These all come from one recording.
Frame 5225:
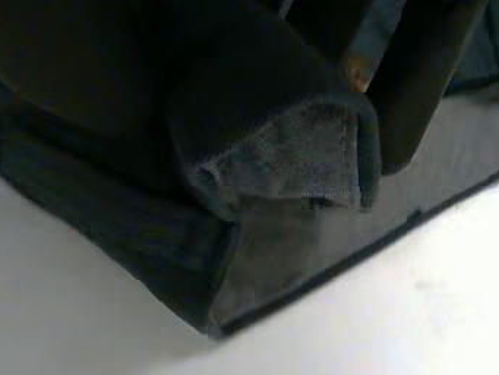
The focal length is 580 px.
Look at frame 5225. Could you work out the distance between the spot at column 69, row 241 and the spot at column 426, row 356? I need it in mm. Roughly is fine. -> 115
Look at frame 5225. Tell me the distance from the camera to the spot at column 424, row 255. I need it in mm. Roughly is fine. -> 208
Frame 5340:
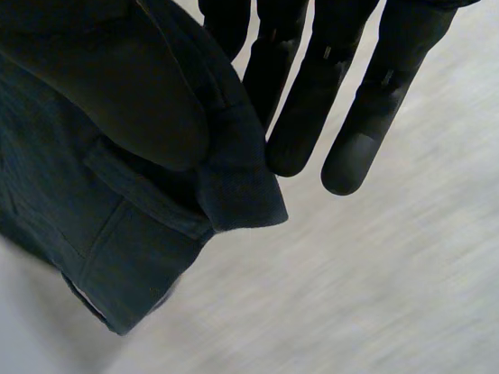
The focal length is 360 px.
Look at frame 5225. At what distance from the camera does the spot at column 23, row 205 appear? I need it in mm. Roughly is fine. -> 142
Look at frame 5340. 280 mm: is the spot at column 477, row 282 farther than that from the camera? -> Yes.
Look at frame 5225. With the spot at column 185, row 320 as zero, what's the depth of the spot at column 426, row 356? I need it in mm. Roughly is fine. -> 38
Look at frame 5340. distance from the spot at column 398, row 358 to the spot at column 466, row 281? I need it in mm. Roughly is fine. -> 147
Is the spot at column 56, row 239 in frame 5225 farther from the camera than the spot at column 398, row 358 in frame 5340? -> No.
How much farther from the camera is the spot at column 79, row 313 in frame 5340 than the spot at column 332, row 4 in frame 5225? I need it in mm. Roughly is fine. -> 350
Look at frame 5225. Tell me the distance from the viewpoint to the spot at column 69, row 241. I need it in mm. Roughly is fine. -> 144
